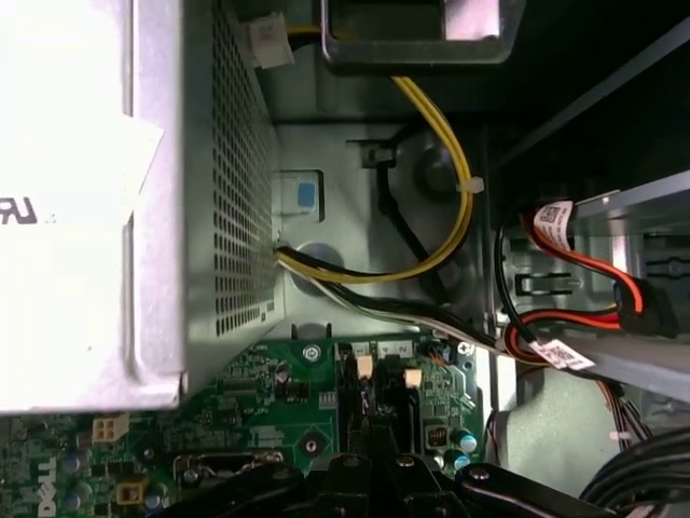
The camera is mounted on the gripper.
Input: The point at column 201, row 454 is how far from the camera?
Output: about 0.197 metres
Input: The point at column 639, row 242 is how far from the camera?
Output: about 0.218 metres
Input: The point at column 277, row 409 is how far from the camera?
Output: about 0.201 metres
